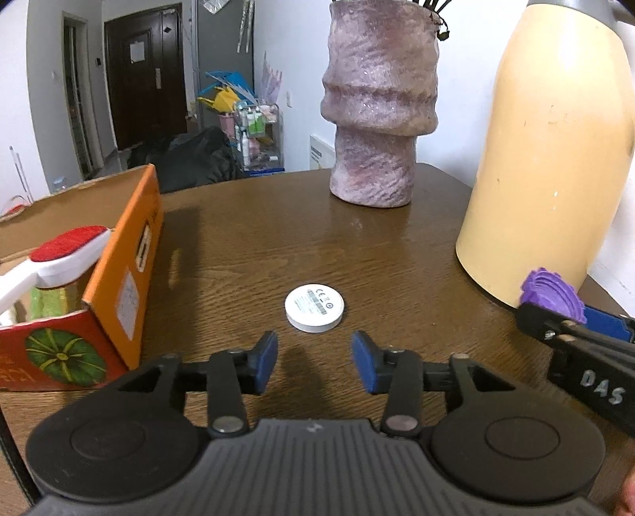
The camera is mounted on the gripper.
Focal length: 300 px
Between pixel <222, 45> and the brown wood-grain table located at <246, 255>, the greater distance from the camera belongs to pixel <222, 45>.
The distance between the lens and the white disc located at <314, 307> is 20.3 cm.
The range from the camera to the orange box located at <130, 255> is 17.9 cm.
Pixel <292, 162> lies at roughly 163.4 cm from the camera.
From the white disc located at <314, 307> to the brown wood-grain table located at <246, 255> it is 9.4 cm.
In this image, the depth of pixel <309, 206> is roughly 34.0 cm.
